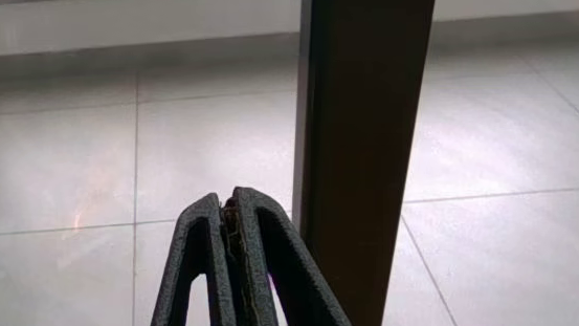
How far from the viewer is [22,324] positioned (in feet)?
4.13

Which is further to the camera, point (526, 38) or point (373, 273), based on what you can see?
point (526, 38)

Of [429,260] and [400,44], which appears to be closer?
[400,44]

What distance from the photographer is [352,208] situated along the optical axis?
0.66 meters

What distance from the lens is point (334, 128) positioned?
0.61 meters

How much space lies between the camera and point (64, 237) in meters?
1.47

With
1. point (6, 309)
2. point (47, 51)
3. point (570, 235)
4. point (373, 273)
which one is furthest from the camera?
point (47, 51)

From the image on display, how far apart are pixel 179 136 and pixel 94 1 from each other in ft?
1.80

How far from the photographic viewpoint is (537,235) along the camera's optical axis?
62.73 inches

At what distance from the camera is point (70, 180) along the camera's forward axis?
5.401 ft

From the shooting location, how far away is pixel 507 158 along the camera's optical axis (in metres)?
1.82

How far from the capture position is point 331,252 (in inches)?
26.94

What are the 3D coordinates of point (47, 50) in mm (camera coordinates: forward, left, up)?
(2082, 765, 356)

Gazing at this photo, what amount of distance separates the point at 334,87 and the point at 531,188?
1267 millimetres

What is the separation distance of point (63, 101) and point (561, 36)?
158.1cm

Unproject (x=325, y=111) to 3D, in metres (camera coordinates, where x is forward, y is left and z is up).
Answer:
(0.599, -0.028, 0.042)

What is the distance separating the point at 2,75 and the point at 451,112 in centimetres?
134.0
